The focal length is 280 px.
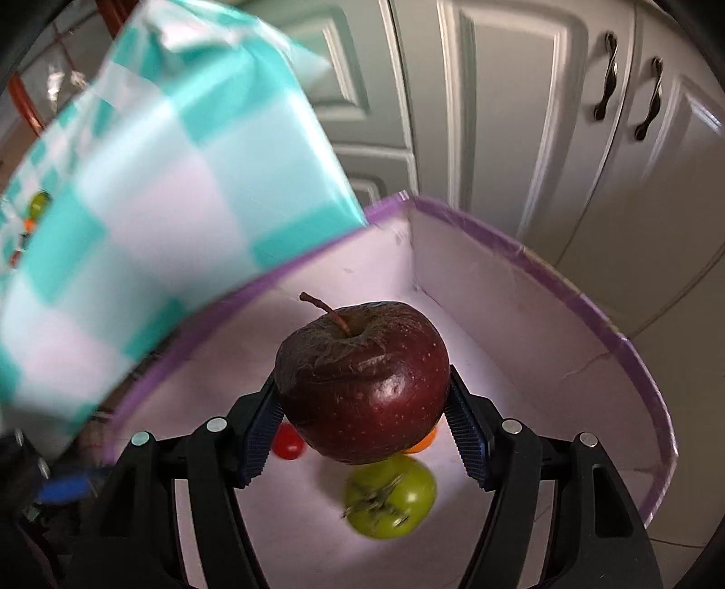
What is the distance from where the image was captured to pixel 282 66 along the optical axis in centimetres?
9.3

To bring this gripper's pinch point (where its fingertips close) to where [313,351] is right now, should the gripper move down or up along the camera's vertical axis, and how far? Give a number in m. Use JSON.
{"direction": "up", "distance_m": 0.019}

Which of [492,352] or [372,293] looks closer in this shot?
[492,352]

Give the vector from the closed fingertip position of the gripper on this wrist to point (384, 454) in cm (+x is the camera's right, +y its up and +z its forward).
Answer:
(0.6, -1.9, -3.9)

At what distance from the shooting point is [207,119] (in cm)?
9.0

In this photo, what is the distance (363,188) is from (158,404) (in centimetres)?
49.1

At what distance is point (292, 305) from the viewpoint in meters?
0.194

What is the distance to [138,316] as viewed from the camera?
12.3cm

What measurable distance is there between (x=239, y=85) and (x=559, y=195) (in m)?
0.415

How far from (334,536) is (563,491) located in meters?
0.211

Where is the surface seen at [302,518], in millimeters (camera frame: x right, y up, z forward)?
(-54, -192, 186)

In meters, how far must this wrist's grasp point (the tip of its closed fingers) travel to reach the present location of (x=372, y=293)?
0.116

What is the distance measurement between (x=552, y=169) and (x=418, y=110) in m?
0.204

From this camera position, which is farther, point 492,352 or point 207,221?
point 492,352

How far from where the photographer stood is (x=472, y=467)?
0.232ft

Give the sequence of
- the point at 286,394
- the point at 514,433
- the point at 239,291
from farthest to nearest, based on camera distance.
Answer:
the point at 239,291 → the point at 286,394 → the point at 514,433

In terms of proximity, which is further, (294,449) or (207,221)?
(294,449)

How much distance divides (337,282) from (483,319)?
4.38 inches

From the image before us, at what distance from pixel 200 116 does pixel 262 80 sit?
0.032 m

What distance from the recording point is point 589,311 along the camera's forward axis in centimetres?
11.3

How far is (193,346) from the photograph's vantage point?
16.3 centimetres

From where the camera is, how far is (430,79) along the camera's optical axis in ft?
0.864

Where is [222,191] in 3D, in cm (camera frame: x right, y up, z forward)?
(-6.7, 5.2, 11.3)

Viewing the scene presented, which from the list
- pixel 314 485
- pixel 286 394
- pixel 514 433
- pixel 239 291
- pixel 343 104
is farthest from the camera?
pixel 343 104

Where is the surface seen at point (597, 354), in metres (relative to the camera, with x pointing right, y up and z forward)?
(0.126, -0.029, 0.109)

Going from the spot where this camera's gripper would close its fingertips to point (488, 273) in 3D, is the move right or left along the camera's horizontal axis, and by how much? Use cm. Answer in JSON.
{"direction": "right", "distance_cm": 7.5}

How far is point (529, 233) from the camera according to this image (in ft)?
1.336
